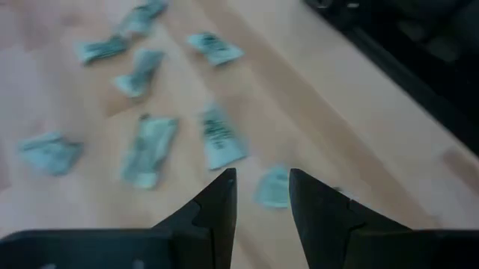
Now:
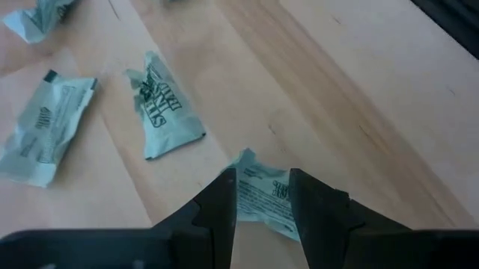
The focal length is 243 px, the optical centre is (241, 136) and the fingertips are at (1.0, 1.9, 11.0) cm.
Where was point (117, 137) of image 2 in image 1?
[190, 156]
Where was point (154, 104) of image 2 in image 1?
[215, 135]
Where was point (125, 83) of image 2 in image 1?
[193, 122]
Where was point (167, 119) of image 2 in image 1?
[224, 145]
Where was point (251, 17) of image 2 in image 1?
[271, 75]
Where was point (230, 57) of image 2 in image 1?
[260, 104]
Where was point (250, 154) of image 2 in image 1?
[278, 166]
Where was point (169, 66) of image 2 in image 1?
[221, 110]
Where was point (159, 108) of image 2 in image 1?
[219, 138]
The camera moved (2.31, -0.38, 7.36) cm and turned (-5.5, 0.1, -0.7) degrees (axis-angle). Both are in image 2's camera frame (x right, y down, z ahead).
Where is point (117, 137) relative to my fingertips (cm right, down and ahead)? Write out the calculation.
In image 1: (190, 156)
Lens distortion: small
Corrected for the turn = (190, 156) rotated by (5.5, -0.1, 0.7) degrees = (190, 132)
Parallax in x = 190 - 117 = 73 px
Pixels from centre = 190 - 241 = -51 px
Depth = (focal length · move right - pixels from centre · move ahead) / parallax = (243 · 2.31 - (-51) · 7.36) / 73 = (561.33 - (-375.36)) / 73 = 936.69 / 73 = 12.8 cm
Right of the camera = (x - centre x) · depth / focal length = (117 - 241) · 12.8 / 243 = -6.5 cm
Down from the camera = (y - centre y) · depth / focal length = (137 - 136) · 12.8 / 243 = 0.1 cm
Offset = (right, down, depth) - fingertips = (-6.5, 0.1, 12.8) - (1.0, 1.9, 11.0) = (-7.5, -1.8, 1.8) cm
Between the fingers? no
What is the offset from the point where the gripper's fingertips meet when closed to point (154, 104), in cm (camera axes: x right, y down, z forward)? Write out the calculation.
In image 1: (215, 135)
Lens distortion: small
Corrected for the turn = (215, 135) rotated by (5.5, -0.1, 0.7) degrees = (215, 111)
Parallax in x = 215 - 154 = 61 px
Pixels from centre = 215 - 241 = -26 px
Depth = (focal length · move right - pixels from centre · move ahead) / parallax = (243 · 2.31 - (-26) · 7.36) / 61 = (561.33 - (-191.36)) / 61 = 752.69 / 61 = 12.3 cm
Right of the camera = (x - centre x) · depth / focal length = (154 - 241) · 12.3 / 243 = -4.4 cm
Down from the camera = (y - centre y) · depth / focal length = (104 - 136) · 12.3 / 243 = -1.6 cm
Offset = (right, down, depth) - fingertips = (-4.4, -1.6, 12.3) - (1.0, 1.9, 11.0) = (-5.4, -3.5, 1.3) cm
Between the fingers? no
